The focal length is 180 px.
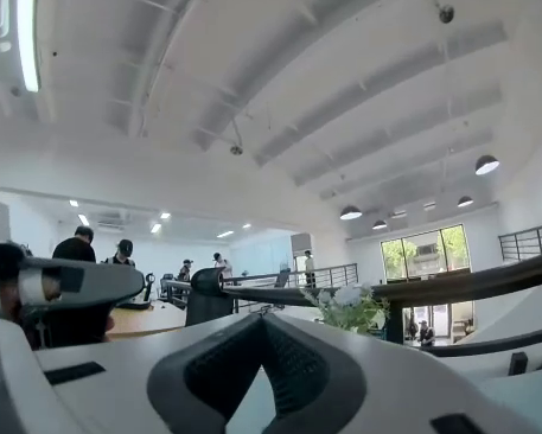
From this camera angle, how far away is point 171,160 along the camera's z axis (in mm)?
3149

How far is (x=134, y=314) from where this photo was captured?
4.002 feet

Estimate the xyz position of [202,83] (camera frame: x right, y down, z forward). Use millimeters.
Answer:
(-995, -1978, 2210)

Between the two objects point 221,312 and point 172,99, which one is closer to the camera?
point 221,312

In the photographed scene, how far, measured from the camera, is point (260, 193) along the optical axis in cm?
453.6

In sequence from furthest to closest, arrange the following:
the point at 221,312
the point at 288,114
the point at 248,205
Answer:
the point at 248,205 → the point at 288,114 → the point at 221,312

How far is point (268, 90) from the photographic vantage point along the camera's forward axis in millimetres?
2419

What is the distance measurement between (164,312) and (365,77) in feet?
13.685

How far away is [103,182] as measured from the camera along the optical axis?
230.7cm

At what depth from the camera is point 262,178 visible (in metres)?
4.635

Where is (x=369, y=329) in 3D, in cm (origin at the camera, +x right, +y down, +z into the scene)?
(26.0, 29.1, 38.6)

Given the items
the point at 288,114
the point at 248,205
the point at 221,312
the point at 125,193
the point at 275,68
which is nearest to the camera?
the point at 221,312

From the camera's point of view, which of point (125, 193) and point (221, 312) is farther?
point (125, 193)

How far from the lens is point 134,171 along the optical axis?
2.680 metres

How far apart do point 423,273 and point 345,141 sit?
5.916m

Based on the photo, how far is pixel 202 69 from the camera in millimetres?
2005

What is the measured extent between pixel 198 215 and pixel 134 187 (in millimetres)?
1302

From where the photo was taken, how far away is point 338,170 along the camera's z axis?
464.9cm

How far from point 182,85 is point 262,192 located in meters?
2.965

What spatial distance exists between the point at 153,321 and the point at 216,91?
303.4 centimetres

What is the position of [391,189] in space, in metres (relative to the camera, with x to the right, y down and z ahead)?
(3.964, -0.947, 5.240)

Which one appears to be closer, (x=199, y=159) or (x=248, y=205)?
(x=199, y=159)

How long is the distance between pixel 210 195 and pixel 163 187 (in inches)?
38.25
